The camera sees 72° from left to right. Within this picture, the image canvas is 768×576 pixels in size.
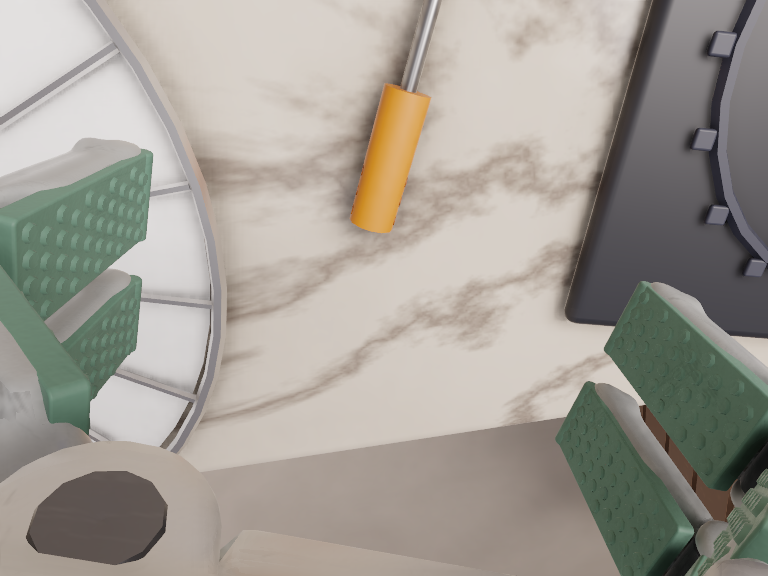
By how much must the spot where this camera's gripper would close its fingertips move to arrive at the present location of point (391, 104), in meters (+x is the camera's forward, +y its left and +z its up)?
(0.103, -0.004, 0.086)

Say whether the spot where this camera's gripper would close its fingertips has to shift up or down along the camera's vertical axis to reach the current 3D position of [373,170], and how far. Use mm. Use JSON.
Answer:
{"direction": "up", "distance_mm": 60}

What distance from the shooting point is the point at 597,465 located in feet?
0.412

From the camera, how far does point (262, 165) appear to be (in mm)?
262

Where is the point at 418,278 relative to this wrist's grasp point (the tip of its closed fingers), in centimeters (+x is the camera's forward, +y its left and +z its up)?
(16.2, -1.9, 1.1)

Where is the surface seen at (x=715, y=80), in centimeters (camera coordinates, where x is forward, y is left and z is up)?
(23.6, -14.8, 9.2)

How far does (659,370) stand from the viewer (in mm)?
111

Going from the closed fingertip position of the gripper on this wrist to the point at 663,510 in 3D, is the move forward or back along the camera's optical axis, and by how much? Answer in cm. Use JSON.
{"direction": "back", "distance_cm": 2.7}

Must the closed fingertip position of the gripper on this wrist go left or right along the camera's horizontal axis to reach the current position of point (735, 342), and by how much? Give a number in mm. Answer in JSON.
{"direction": "right", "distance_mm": 70}

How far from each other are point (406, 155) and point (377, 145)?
1.4 cm

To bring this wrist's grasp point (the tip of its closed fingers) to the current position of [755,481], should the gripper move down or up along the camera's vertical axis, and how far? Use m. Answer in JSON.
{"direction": "down", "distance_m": 0.026}

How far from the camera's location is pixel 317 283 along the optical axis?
0.291 meters

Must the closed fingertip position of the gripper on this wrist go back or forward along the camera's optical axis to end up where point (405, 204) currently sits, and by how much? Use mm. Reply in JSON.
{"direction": "forward", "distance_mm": 143}

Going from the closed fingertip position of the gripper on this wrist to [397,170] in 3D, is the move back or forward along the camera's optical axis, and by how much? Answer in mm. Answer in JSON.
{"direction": "forward", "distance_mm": 114}

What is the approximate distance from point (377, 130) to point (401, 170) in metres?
0.021

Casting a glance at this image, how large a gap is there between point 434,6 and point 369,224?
97 mm

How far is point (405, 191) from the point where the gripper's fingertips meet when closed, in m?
0.151

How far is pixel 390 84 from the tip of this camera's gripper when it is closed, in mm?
149

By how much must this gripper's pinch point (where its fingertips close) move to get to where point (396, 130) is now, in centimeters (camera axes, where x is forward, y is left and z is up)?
(10.6, -0.6, 7.6)

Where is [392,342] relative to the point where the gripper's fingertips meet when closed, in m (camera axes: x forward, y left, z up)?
(0.180, -0.005, -0.026)
